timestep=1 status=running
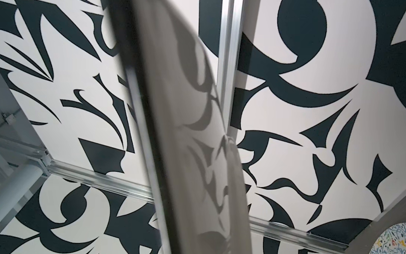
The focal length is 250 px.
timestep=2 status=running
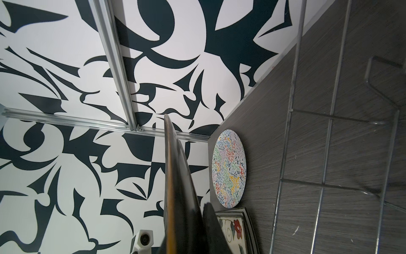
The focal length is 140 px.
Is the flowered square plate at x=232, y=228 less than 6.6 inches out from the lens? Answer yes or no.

no

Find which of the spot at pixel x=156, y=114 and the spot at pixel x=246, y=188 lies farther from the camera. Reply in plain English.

Of the pair the spot at pixel x=156, y=114 and the spot at pixel x=246, y=188, the one farther out is the spot at pixel x=156, y=114.

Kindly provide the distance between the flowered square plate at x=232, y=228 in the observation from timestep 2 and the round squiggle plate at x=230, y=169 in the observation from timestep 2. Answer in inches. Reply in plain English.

From the flowered square plate at x=232, y=228 in the observation from timestep 2 to the round squiggle plate at x=230, y=169 in the observation from timestep 2 it is 6.5 inches.

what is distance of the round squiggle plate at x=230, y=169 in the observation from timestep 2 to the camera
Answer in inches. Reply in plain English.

As far as I can tell, the round squiggle plate at x=230, y=169 in the observation from timestep 2 is 19.7 inches from the camera.

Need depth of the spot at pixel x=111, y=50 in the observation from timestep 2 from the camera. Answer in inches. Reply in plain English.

Along the camera's viewing axis, the spot at pixel x=111, y=50 in the observation from timestep 2 is 13.4 inches out.

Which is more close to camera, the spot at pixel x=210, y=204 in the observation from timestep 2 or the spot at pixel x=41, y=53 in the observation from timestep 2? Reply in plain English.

Between the spot at pixel x=210, y=204 in the observation from timestep 2 and the spot at pixel x=41, y=53 in the observation from timestep 2, the one closer to the camera is the spot at pixel x=210, y=204 in the observation from timestep 2.

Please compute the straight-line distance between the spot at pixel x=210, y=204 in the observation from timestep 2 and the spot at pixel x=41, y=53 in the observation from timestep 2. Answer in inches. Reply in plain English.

The spot at pixel x=210, y=204 in the observation from timestep 2 and the spot at pixel x=41, y=53 in the observation from timestep 2 sit about 22.3 inches from each other.

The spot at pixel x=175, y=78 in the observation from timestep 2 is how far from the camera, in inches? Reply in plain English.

The camera depth at the spot at pixel x=175, y=78 in the observation from timestep 2 is 18.1 inches.

